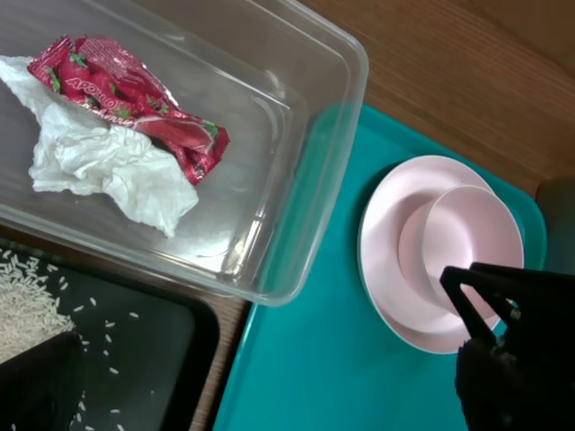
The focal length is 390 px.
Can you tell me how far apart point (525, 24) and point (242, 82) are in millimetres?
374

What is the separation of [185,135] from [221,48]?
93 millimetres

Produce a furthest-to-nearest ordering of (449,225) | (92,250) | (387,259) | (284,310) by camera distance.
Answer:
(449,225), (387,259), (284,310), (92,250)

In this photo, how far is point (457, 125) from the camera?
43.6 cm

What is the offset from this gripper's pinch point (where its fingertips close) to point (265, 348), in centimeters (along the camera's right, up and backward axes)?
(-1.4, -7.6, -22.4)

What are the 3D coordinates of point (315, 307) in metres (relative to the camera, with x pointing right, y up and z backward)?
(0.024, -0.080, -0.341)

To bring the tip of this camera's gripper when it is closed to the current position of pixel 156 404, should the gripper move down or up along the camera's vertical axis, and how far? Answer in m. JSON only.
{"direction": "down", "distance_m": 0.106}

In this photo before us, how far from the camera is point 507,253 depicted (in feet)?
1.301

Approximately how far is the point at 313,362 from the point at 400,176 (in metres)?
0.190

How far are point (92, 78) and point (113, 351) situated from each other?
18.9 centimetres

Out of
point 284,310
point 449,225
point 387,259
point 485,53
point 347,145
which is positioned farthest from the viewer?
point 485,53

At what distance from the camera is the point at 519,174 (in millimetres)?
466

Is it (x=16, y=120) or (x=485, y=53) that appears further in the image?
(x=485, y=53)

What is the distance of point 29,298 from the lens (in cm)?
25.6

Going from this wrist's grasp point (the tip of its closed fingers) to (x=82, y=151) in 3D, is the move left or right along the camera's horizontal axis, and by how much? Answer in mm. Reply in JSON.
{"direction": "left", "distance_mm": 129}

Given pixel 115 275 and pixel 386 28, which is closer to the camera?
pixel 115 275

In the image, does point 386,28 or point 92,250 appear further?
point 386,28

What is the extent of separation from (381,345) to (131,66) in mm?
313

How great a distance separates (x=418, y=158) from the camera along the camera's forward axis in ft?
1.259

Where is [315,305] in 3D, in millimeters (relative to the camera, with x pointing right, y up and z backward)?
(24, -79, -341)

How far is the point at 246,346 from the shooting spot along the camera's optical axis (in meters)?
0.308

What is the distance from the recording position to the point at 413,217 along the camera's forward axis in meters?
0.375

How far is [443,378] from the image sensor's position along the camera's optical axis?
384 millimetres

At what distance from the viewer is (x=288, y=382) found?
1.061 ft

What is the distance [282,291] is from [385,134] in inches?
8.86

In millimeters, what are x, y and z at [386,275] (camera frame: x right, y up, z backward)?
(92, -56, -366)

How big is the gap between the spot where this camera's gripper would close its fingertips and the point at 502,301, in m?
0.211
